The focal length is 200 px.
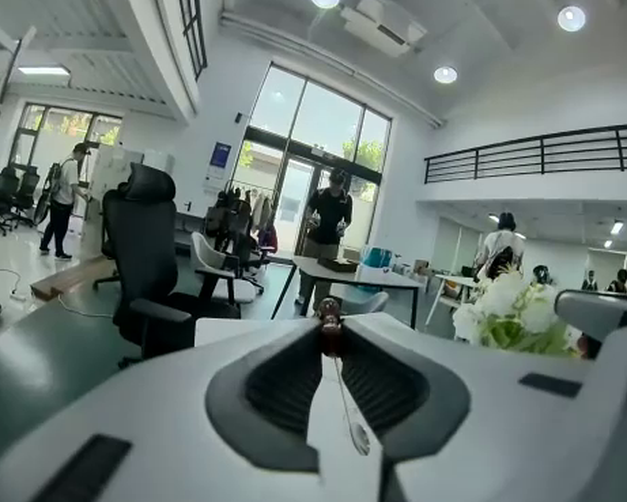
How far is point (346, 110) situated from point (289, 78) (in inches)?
61.12

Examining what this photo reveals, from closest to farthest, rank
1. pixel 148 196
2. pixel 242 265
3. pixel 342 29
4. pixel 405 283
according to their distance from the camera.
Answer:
pixel 148 196 → pixel 405 283 → pixel 242 265 → pixel 342 29

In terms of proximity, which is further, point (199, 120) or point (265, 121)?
point (265, 121)

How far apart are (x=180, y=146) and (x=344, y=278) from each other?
3.62m

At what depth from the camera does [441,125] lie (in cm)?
431.3

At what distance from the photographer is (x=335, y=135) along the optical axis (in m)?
4.19

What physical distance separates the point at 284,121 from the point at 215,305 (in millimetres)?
3935

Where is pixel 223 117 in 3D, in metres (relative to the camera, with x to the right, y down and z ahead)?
(-1.715, -2.400, 3.155)

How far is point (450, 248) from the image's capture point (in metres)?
5.85

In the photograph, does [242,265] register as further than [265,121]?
No

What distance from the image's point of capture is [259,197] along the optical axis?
359.6 centimetres

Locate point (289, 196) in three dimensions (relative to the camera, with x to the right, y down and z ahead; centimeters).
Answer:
(-52.2, -112.8, 417.0)

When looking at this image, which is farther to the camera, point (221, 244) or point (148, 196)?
point (221, 244)

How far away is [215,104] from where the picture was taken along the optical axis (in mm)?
3038

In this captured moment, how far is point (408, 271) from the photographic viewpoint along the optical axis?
487.6 centimetres

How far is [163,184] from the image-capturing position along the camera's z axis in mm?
879

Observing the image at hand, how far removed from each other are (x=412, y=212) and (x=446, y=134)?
2.35m

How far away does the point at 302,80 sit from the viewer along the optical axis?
3647mm

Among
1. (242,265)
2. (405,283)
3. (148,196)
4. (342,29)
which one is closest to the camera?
(148,196)

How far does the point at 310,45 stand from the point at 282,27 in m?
0.86

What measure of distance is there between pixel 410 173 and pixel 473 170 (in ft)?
5.31

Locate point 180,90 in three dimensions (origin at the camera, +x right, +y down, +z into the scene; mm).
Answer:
(-1899, -2112, 2037)

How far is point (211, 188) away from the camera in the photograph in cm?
336.2
